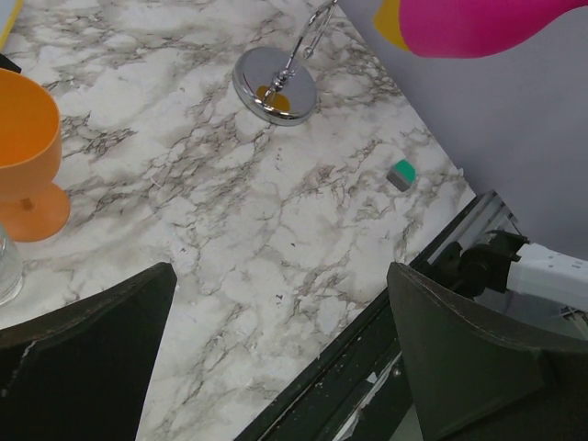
<question>If the marble is ranked as more distant from the camera than the orange goblet, is that ranking wrong or correct?
[1] wrong [2] correct</question>
<answer>2</answer>
<question>Which way does the orange goblet slide in the picture if it's pulled away from the marble, right or left?
[1] right [2] left</question>
<answer>2</answer>
<question>If the camera were focused on the orange goblet, would switching to the marble mean focusing nearer?
[1] no [2] yes</question>
<answer>1</answer>
<question>Which side of the gripper, from the camera's view, would an incorrect description put the orange goblet on, right or left?
[1] left [2] right</question>
<answer>2</answer>
